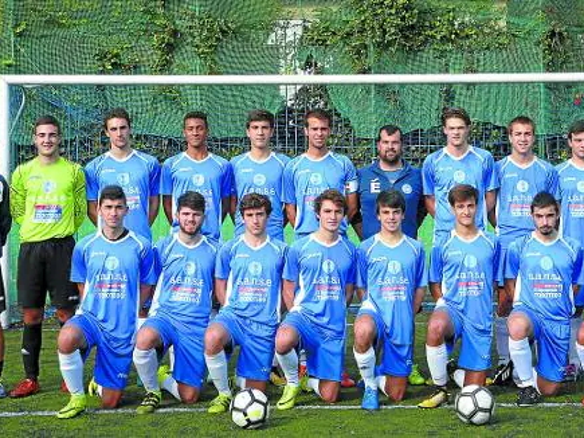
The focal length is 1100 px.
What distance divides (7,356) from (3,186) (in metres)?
1.81

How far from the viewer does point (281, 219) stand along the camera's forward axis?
728 cm

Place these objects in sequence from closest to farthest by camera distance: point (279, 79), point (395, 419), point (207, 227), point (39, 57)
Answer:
point (395, 419)
point (207, 227)
point (279, 79)
point (39, 57)

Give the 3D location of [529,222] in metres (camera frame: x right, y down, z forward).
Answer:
(1.51, 0.02, 6.98)

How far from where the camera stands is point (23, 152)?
973 centimetres

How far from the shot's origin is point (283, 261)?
6.38m

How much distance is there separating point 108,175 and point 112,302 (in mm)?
1145

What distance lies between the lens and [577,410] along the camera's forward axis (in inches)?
232

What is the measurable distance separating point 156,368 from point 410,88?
527cm

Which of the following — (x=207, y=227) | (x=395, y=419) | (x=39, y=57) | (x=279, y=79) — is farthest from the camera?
(x=39, y=57)

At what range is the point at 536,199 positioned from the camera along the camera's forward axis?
6253 millimetres

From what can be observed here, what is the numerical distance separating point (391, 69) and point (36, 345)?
21.8ft

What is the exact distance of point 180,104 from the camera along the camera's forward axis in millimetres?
10675

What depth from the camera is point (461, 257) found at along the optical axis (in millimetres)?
6350

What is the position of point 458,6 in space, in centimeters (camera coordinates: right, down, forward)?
(202, -259, 1335)

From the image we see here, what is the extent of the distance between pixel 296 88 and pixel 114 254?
4.36 m

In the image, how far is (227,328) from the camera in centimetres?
616

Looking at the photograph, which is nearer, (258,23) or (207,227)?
(207,227)

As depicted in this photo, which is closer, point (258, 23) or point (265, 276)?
point (265, 276)

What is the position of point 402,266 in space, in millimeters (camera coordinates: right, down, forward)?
(628, 272, 6283)

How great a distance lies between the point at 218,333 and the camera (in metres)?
6.06

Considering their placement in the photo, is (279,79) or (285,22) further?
(285,22)

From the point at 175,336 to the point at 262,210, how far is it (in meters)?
0.86
